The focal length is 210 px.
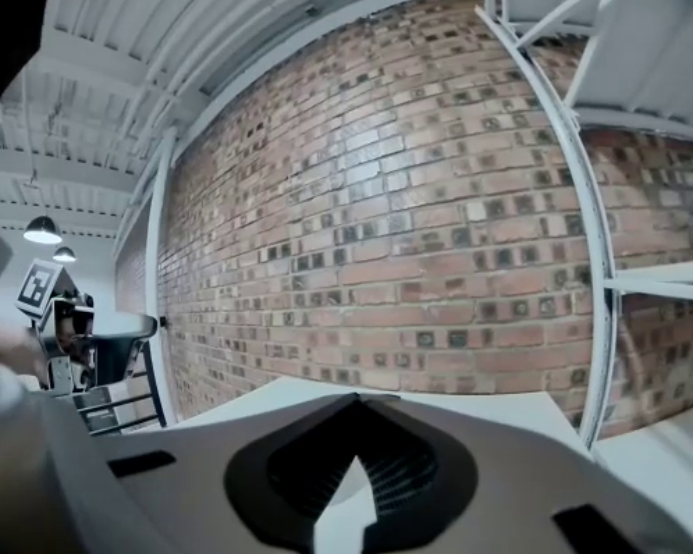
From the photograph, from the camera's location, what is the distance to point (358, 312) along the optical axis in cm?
59.0

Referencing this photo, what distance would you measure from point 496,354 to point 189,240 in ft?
5.33

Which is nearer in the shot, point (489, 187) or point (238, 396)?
point (489, 187)

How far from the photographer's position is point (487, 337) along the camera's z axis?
426mm

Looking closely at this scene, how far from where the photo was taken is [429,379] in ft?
1.59

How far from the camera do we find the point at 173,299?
4.317ft

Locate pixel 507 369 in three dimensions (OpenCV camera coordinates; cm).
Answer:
(38.4, 21.9, 39.6)

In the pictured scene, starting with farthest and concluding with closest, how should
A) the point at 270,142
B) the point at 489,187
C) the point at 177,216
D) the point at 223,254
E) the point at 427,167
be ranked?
the point at 177,216 > the point at 223,254 > the point at 270,142 > the point at 427,167 > the point at 489,187

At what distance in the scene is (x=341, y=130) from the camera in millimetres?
652

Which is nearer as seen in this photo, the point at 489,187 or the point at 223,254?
the point at 489,187

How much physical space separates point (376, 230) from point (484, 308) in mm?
347

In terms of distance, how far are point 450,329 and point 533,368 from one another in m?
0.23

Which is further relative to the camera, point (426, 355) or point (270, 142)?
point (270, 142)

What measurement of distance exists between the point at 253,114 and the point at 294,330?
113.1cm

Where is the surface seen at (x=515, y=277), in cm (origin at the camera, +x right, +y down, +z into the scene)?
(39.0, -0.2, 40.3)

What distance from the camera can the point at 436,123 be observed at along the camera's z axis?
499 millimetres

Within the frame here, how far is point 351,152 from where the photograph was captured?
628mm

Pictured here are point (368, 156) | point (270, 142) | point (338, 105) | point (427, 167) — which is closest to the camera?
point (427, 167)

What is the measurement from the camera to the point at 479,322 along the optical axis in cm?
43.8

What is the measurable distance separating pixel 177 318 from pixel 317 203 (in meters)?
1.37

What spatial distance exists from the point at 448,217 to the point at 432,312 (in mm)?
242

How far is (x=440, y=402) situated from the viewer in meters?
0.42

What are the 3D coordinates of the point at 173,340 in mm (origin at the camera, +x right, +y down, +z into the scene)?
(-1342, 470, 1325)
